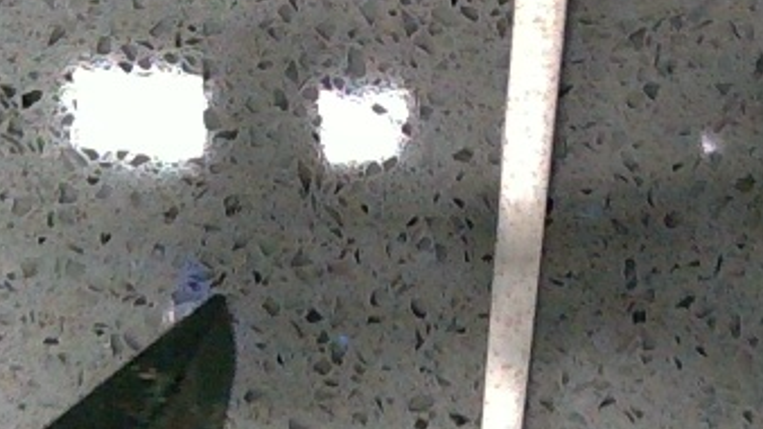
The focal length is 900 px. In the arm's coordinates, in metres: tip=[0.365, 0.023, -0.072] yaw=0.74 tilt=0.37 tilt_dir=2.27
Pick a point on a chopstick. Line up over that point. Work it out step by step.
Chopstick: at (538, 21)
Going straight down, the gripper lands at: (545, 248)
Offset right in the image: about -0.001 m
Offset up in the image: about 0.032 m
Image right, in the arm's axes = (cos(yaw), sin(yaw)) = (cos(0.74), sin(0.74)) = (0.738, 0.674)
Image up, in the arm's axes = (-sin(yaw), cos(yaw)) = (-0.674, 0.738)
Move = offset right * image right + offset up * image up = -0.001 * (0.738, 0.674) + 0.032 * (-0.674, 0.738) = (-0.022, 0.023) m
Target = tip + move = (0.365, 0.023) + (-0.022, 0.023) = (0.343, 0.046) m
Distance to move = sqrt((-0.022)^2 + 0.023^2) = 0.032 m
Lined up already (within 0.02 m)? 0.032 >= 0.02, so no
